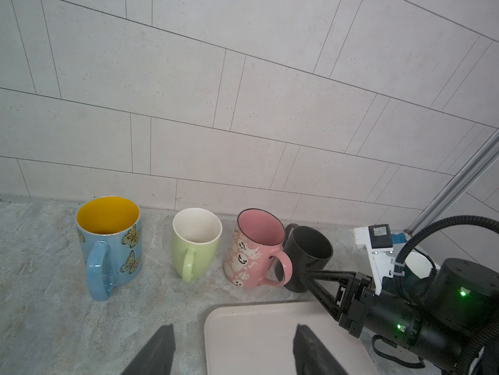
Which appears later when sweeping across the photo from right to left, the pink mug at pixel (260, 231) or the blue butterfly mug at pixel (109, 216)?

The blue butterfly mug.

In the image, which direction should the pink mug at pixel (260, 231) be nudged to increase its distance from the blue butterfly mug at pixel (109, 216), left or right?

Right.

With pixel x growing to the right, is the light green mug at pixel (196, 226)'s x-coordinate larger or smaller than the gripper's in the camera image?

Smaller.

